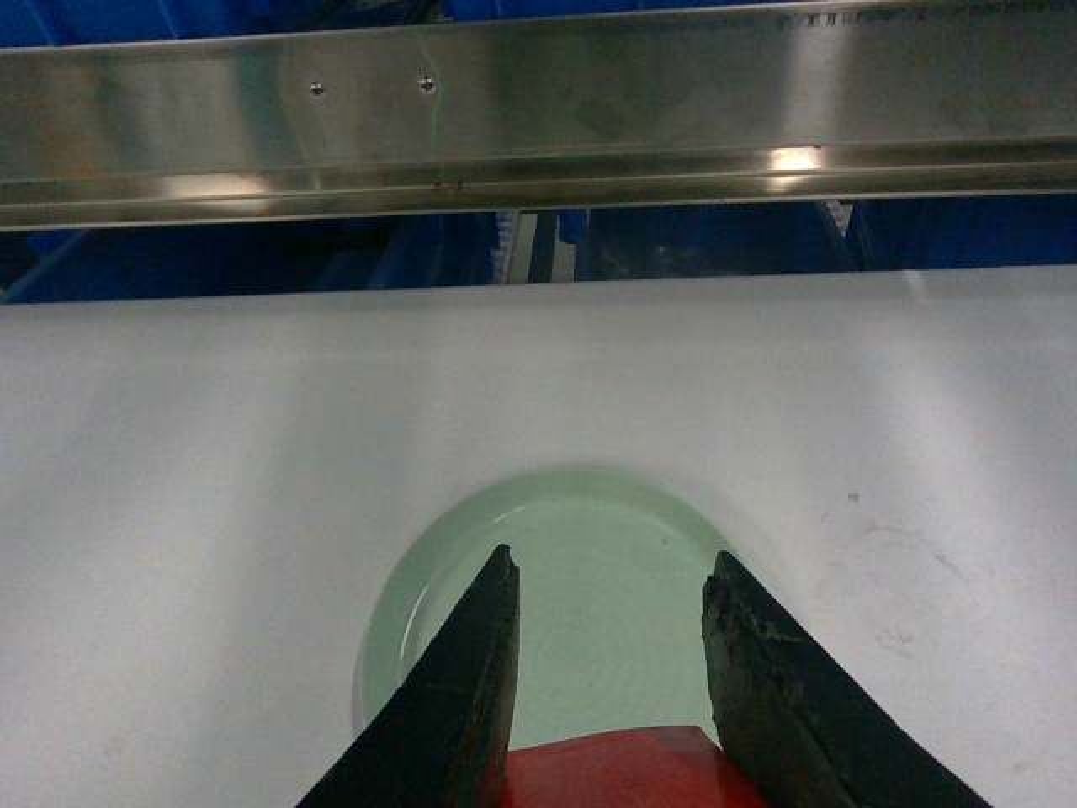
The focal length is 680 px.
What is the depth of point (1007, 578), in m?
0.322
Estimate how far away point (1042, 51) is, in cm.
31.2
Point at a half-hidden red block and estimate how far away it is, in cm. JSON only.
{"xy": [615, 770], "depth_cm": 8.0}
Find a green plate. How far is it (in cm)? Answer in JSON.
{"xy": [564, 558], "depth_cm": 34.0}
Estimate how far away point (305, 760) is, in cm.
29.5
